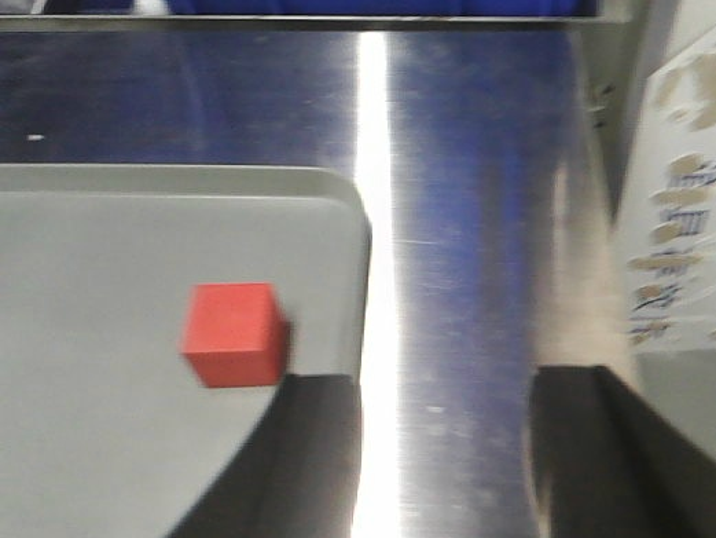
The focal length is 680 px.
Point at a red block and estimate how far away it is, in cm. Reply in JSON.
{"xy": [234, 346], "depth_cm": 28.4}
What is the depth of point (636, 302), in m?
1.090
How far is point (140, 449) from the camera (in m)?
0.295
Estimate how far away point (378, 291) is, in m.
0.348
